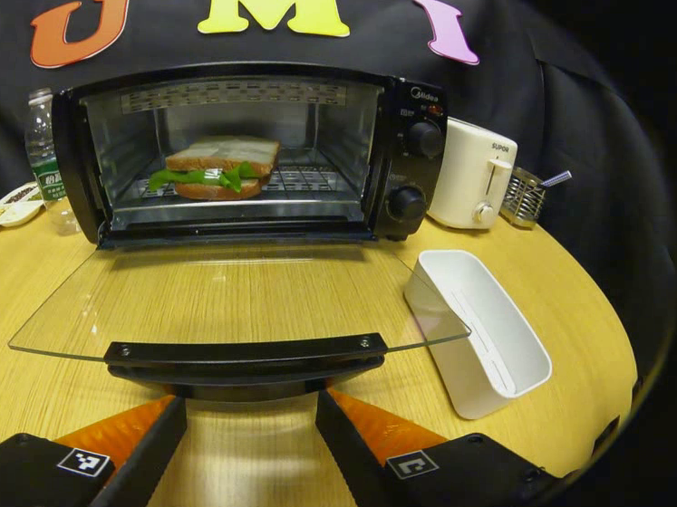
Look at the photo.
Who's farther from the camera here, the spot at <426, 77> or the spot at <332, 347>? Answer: the spot at <426, 77>
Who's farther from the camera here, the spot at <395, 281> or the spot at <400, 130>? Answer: the spot at <395, 281>
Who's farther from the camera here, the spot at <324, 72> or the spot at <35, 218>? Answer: the spot at <35, 218>
